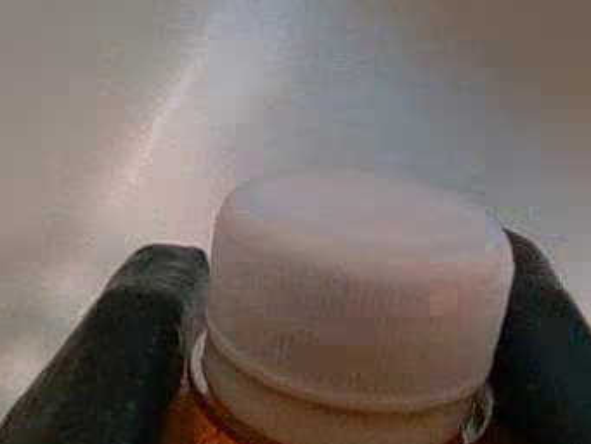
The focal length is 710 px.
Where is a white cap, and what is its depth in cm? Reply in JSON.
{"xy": [361, 285], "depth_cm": 6.0}
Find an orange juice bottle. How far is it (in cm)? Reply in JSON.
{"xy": [342, 354], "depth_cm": 6.1}
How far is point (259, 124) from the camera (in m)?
0.19
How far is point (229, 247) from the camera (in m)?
0.07
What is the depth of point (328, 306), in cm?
6.1
